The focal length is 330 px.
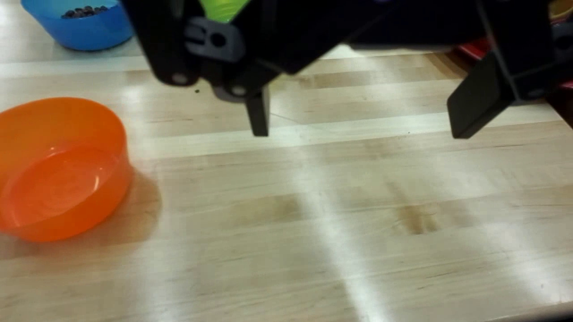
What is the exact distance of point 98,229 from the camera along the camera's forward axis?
282mm

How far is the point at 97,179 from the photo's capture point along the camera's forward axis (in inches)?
11.96

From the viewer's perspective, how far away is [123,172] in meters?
0.29

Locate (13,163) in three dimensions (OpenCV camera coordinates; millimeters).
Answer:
(-249, 1, 299)

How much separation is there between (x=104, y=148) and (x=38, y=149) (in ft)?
0.19

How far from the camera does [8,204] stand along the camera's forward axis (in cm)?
28.3

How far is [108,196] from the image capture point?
274 millimetres

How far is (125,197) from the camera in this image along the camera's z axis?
30.1 centimetres

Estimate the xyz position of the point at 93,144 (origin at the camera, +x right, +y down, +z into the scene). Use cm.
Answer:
(-19.2, -1.8, 32.4)

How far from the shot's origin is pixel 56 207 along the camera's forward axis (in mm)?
285

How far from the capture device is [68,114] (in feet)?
1.03

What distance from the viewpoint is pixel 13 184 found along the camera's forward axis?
11.57 inches

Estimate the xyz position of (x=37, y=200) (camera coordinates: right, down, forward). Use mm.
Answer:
(-219, 33, 288)
